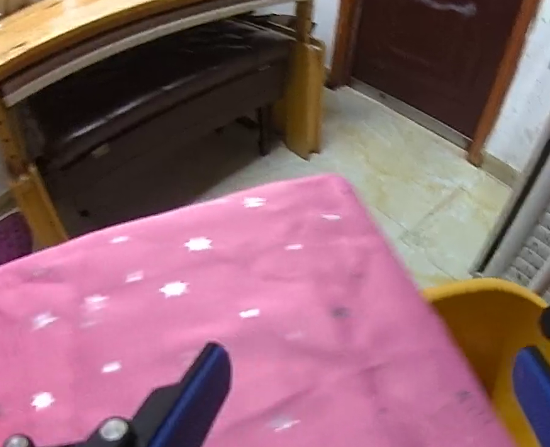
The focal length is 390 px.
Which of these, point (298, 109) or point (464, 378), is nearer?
point (464, 378)

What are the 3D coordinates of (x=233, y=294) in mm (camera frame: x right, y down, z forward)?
(-25, 40, 218)

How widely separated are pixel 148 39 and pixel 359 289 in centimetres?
86.5

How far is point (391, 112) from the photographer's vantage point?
1777 mm

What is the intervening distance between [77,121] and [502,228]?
113.6 centimetres

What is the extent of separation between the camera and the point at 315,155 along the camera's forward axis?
153.7 cm

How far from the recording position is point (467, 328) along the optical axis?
14.69 inches

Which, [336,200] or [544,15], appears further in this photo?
[544,15]

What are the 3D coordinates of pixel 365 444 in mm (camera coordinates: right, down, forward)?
(38, 103, 157)

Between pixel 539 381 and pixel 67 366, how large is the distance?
223mm

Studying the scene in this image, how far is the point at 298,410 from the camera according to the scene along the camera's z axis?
171mm

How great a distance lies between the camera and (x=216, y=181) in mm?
1422

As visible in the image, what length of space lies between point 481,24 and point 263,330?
5.031 ft

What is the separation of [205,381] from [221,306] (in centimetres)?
11.5

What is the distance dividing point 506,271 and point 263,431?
3.265 ft

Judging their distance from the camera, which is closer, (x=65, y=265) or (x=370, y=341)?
(x=370, y=341)

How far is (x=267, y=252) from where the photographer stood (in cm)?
23.8

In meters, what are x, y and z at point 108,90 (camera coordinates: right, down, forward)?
(-0.489, -0.370, 0.986)

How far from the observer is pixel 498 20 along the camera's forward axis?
1148 mm

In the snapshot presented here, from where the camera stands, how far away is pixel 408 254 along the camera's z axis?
3.895ft

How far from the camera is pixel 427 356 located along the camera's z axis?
0.610 feet

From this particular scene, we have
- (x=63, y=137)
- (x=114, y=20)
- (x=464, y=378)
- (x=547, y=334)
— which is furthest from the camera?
(x=63, y=137)

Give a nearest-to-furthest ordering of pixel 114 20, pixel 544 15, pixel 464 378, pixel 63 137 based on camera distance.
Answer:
pixel 464 378 → pixel 114 20 → pixel 63 137 → pixel 544 15
